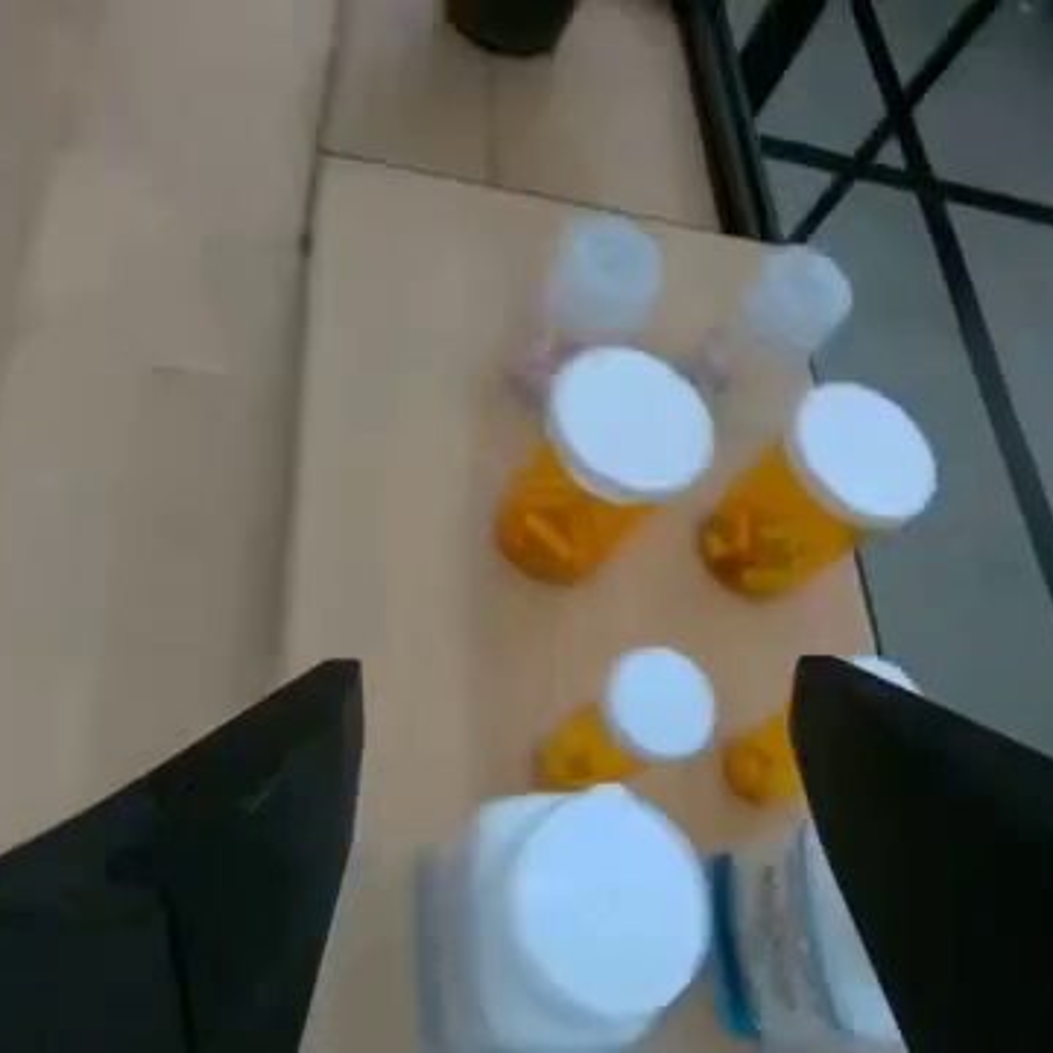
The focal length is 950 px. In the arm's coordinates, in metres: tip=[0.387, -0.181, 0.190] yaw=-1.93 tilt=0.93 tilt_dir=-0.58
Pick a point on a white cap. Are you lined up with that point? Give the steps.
White cap: at (574, 878)
Spot straight below the gripper: (330, 936)
Gap right in the picture ≈ 0.026 m
Gap up in the picture ≈ -0.007 m (measured parallel to the ground, though from here the point appears above the landing spot)
Picture right, in the arm's axes = (cos(yaw), sin(yaw)) = (cos(-1.93), sin(-1.93)) = (-0.352, -0.936)
Picture up, in the arm's axes = (-sin(yaw), cos(yaw)) = (0.936, -0.352)
Move = gap right × picture right + gap up × picture up = 0.026 × (-0.352, -0.936) + (-0.007) × (0.936, -0.352) = (-0.016, -0.022) m
New position = tip + move = (0.387, -0.181) + (-0.016, -0.022) = (0.371, -0.203) m
Length of the move = √((-0.016)² + (-0.022)²) = 0.027 m
Lined up (within 0.02 m)? 0.027 ≥ 0.02, so no
